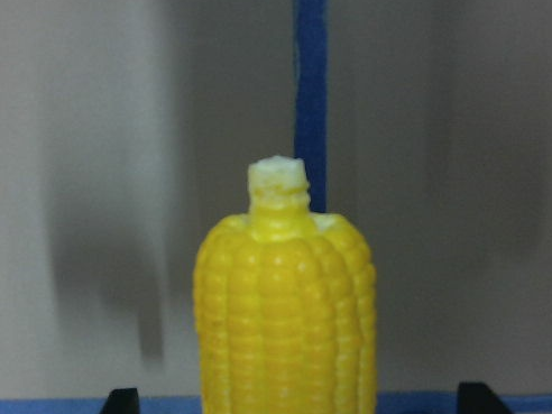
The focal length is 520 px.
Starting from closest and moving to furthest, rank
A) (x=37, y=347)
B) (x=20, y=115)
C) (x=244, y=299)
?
(x=244, y=299) < (x=20, y=115) < (x=37, y=347)

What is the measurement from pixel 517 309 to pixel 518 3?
0.095 meters

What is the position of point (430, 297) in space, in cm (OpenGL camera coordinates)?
(5.0, -3.0, -17.1)

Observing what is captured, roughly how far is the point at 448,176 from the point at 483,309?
0.153 feet

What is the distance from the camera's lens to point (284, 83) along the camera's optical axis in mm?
153

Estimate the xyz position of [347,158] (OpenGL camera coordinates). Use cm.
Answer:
(2.2, 1.5, -15.9)

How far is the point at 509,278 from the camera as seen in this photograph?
0.561ft

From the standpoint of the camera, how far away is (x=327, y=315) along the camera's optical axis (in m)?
0.128

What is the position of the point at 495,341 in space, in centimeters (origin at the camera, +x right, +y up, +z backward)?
(7.3, -4.5, -17.6)

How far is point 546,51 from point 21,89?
152mm

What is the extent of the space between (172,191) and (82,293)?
0.148ft

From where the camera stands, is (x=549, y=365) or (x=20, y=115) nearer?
(x=20, y=115)

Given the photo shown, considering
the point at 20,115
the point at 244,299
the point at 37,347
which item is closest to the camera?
the point at 244,299

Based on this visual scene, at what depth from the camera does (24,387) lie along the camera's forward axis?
172mm

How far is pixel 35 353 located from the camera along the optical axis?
0.170 metres

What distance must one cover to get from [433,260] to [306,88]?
2.69 inches

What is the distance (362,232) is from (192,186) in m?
0.055

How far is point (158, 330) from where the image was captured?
0.557 feet

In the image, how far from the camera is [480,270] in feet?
0.557

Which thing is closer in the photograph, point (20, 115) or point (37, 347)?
point (20, 115)

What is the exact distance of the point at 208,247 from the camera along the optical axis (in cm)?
13.5

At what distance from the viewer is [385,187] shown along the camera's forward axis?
162mm

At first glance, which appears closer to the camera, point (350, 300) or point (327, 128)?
point (350, 300)
